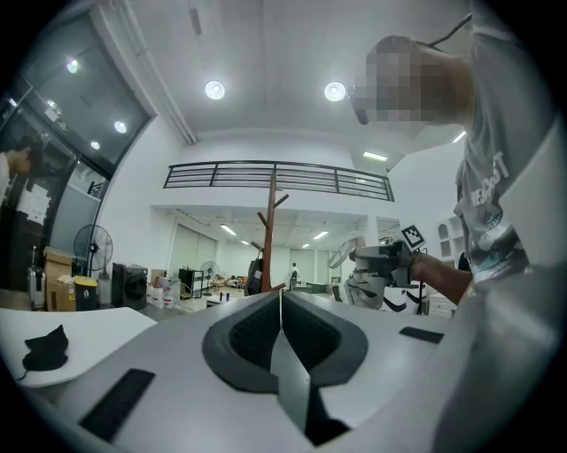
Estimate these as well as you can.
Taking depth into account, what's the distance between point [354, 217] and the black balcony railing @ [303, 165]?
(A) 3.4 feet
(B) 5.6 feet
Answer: B
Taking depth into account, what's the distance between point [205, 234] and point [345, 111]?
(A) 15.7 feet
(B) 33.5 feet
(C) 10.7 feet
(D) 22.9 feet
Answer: D
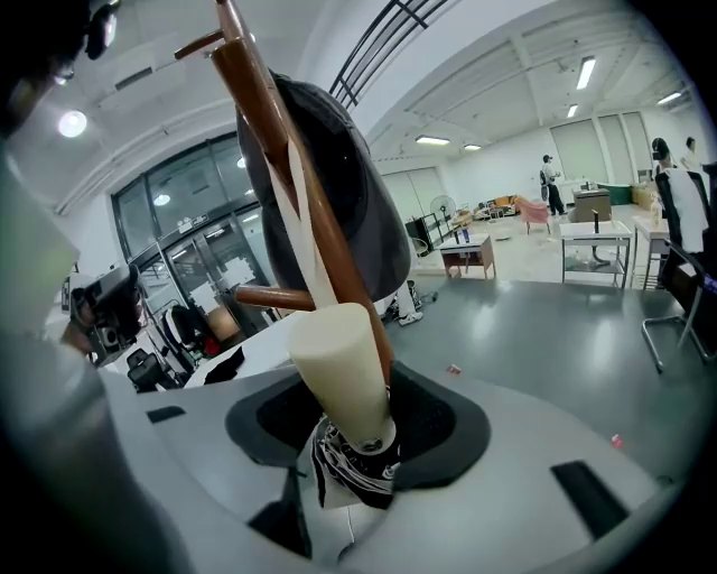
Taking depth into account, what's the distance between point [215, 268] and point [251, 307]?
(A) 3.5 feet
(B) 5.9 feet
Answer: A
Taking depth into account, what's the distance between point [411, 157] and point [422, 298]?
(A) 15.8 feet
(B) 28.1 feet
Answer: A
